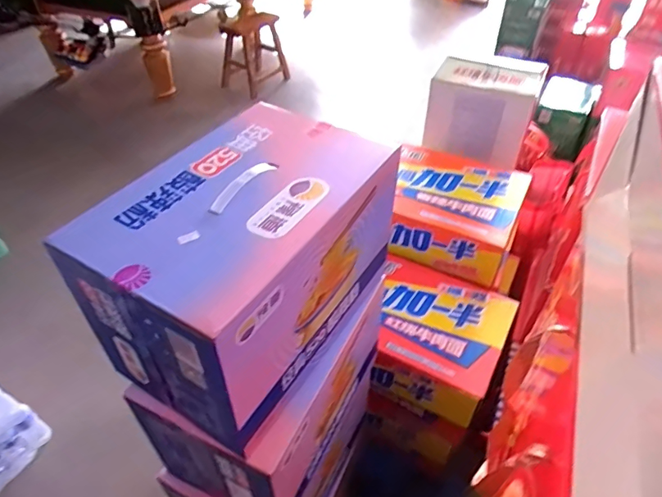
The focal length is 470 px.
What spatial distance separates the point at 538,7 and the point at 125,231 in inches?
97.36

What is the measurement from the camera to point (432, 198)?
4.077ft

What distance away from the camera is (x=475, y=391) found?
954 millimetres

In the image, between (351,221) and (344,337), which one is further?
(344,337)

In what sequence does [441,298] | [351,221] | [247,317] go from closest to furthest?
[247,317] → [351,221] → [441,298]

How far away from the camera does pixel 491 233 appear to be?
1135mm

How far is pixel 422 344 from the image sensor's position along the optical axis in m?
1.057

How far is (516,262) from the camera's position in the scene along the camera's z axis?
56.71 inches

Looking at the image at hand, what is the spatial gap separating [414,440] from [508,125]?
91.8cm

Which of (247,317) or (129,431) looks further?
(129,431)

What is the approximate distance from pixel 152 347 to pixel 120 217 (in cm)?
14.9

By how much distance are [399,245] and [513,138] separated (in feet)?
1.684

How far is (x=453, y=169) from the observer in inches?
52.03

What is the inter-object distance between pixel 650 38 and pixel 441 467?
6.245 ft

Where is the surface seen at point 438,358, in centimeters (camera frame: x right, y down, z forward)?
(23.7, 24.3, 102.5)

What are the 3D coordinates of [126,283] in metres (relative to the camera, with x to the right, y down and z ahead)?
(-0.198, 0.034, 0.450)

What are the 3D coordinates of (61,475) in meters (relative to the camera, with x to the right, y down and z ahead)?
(-0.835, 0.703, 1.443)

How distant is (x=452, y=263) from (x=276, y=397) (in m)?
0.740

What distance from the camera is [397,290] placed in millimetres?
1155

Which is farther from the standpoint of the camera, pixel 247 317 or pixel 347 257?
pixel 347 257

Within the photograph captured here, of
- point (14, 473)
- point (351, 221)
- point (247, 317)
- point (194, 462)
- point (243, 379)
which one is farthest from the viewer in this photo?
point (14, 473)

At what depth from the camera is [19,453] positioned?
1422mm

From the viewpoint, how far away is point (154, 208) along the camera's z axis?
536mm
